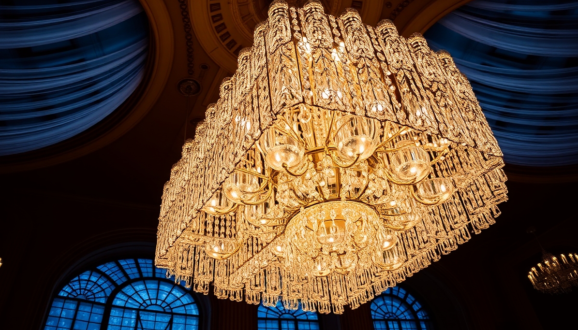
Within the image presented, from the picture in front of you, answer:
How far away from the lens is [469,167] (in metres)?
3.18

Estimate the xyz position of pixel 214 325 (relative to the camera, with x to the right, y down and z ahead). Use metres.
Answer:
(-1.32, 2.85, 6.75)

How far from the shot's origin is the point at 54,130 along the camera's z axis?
595 centimetres

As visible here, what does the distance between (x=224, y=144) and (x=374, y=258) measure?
5.68ft

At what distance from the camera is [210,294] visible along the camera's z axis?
7.23 metres

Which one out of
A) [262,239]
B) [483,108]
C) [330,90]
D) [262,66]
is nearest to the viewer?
[330,90]

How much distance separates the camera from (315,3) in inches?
128

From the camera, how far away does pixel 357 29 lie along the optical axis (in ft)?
10.4

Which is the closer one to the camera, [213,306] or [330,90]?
[330,90]

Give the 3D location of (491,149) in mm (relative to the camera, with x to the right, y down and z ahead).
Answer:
(1510, -119, 2931)

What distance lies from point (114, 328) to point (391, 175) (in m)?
6.52

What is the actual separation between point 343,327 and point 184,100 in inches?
202

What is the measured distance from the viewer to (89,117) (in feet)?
19.7

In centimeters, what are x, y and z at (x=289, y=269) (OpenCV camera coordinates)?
(0, 104, 379)

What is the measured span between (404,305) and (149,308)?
596cm

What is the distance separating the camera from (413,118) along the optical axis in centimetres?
260

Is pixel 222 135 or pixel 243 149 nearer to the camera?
pixel 243 149

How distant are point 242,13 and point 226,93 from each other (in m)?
1.75

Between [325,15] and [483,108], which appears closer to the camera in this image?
[325,15]

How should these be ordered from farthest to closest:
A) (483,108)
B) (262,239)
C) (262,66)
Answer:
(483,108) > (262,239) > (262,66)

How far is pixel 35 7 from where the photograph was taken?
166 inches

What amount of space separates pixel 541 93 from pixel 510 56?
2.83ft

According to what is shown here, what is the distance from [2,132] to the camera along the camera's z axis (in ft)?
18.1
